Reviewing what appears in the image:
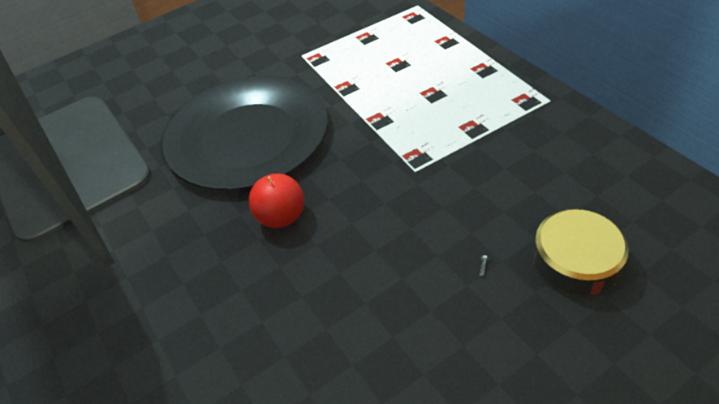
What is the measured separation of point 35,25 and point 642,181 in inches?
63.20

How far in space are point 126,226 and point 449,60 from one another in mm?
483

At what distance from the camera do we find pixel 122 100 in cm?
84.1

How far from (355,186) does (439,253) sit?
13.5 centimetres

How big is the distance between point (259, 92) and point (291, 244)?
0.872 ft

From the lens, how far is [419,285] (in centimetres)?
58.6

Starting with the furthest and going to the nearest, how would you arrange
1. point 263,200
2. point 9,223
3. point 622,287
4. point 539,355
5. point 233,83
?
point 233,83 → point 9,223 → point 263,200 → point 622,287 → point 539,355

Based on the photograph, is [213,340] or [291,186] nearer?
[213,340]

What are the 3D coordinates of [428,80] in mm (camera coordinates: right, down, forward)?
(94, -166, 798)

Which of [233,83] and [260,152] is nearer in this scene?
[260,152]

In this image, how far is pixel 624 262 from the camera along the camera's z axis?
1.780 ft

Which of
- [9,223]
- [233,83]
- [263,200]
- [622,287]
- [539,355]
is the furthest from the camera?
[233,83]

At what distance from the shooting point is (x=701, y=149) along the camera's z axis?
3.463ft

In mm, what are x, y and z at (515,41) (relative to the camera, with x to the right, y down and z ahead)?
(357, -366, 1330)

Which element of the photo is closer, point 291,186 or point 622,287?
point 622,287

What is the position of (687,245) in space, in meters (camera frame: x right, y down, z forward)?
(0.330, 0.044, 0.585)

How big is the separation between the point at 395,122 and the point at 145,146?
33.1 centimetres

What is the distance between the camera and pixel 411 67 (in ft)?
2.69

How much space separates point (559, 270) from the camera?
0.54 m

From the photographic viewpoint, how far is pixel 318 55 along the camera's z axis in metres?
0.86

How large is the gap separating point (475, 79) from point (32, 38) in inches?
54.31

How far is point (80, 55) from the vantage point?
930 mm

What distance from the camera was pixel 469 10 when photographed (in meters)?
1.41
